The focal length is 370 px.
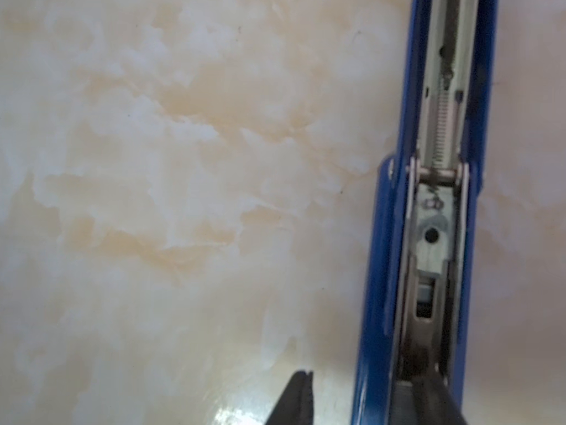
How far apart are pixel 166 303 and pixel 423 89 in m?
0.11

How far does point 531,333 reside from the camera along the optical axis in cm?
11.0

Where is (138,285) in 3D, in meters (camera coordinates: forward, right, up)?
(0.148, -0.048, -0.023)

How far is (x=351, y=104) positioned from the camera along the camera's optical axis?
12.4 centimetres

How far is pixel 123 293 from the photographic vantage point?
5.87 inches

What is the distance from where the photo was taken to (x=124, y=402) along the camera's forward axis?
0.15m

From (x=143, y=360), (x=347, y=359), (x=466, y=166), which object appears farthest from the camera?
(x=143, y=360)

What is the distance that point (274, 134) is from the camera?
132 millimetres

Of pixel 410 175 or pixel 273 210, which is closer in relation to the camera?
pixel 410 175

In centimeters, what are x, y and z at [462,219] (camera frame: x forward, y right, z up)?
(9.0, 4.7, -0.2)

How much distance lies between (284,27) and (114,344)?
12.1 centimetres

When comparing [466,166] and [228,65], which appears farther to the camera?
[228,65]

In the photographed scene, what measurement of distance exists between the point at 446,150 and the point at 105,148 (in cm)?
12.0

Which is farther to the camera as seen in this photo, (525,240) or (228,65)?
(228,65)

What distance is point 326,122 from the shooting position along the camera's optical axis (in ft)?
0.42

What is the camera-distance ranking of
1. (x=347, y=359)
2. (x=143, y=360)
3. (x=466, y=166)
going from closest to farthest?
(x=466, y=166)
(x=347, y=359)
(x=143, y=360)

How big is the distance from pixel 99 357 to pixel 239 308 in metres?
0.05

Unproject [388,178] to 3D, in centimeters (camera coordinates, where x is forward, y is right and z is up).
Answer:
(11.2, 3.4, 1.0)

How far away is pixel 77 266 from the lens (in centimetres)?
15.4

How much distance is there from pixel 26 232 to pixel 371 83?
0.13m

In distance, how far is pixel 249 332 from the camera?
137 mm

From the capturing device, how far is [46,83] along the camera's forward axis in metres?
0.15

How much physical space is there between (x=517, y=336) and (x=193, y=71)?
0.460ft
